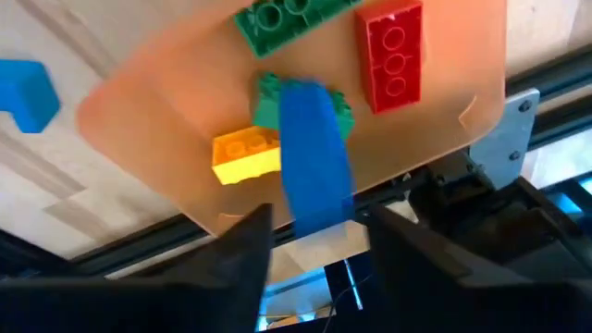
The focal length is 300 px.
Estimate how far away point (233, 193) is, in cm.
22.1
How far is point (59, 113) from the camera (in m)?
0.191
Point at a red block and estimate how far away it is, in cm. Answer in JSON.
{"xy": [395, 54], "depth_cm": 16.7}
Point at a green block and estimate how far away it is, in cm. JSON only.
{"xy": [282, 21], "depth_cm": 14.5}
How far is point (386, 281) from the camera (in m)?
0.104
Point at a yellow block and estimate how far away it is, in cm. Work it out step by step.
Pixel: (245, 154)
Edges: (239, 130), (253, 177)
Size in the image = sqrt((253 - 239)**2 + (177 - 130)**2) = 49 px
Real size ~ 3.5 cm
Depth = focal length * real size / size in the image = 300 * 3.5 / 49 = 21.4 cm
